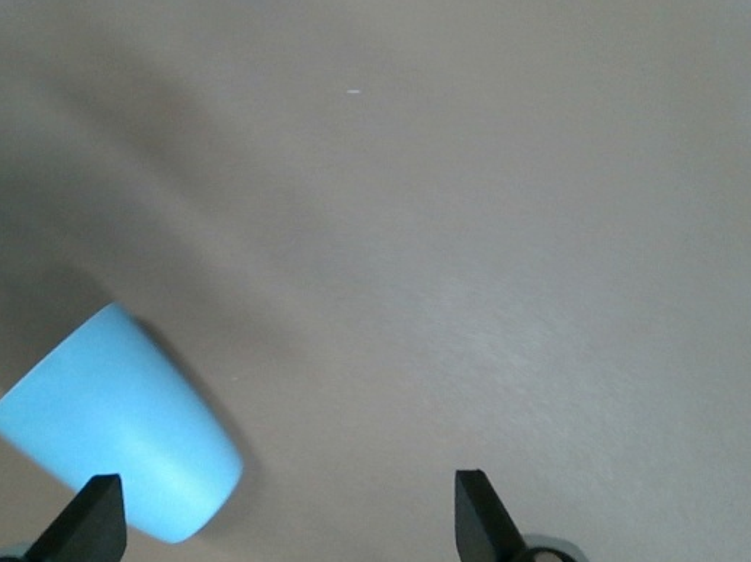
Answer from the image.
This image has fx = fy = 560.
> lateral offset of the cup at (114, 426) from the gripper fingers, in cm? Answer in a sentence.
Centering the tool tip on the cup at (114, 426) calls for a sideways translation of 8.2 cm left.
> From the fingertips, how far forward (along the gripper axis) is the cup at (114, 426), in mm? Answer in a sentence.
In the pointing direction, the distance still to close between the jaws and the cup at (114, 426) is 81 mm.
